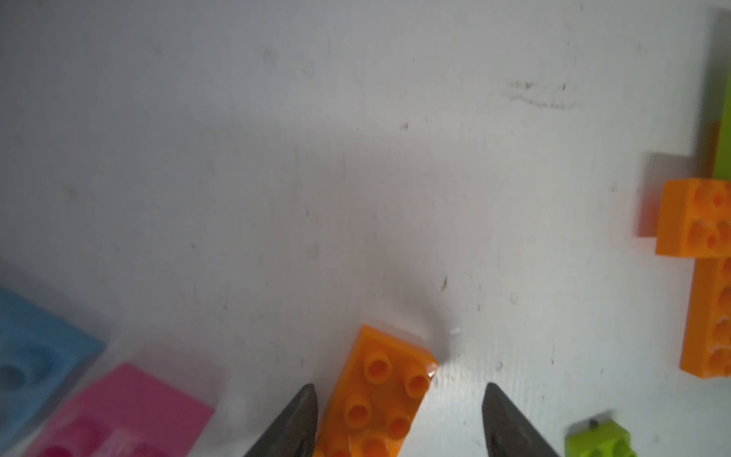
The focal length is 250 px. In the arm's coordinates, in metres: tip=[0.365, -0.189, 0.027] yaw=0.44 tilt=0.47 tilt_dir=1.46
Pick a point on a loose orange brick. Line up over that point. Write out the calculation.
Loose orange brick: at (379, 395)
Going straight down, the gripper lands at: (384, 387)
Offset right in the image ≈ -0.003 m
Offset up in the image ≈ 0.000 m
Image right, in the arm's axes = (cos(yaw), sin(yaw)) = (cos(0.44), sin(0.44)) = (0.905, 0.426)
Image up, in the arm's axes = (-sin(yaw), cos(yaw)) = (-0.426, 0.905)
Move = offset right × image right + offset up × image up = -0.003 × (0.905, 0.426) + 0.000 × (-0.426, 0.905) = (-0.003, -0.001) m
Goal = tip + move = (0.365, -0.189) + (-0.003, -0.001) = (0.362, -0.190) m
Length of the move = √((-0.003)² + (-0.001)²) = 0.003 m
Already lined up (within 0.02 m)? 0.003 < 0.02, so yes
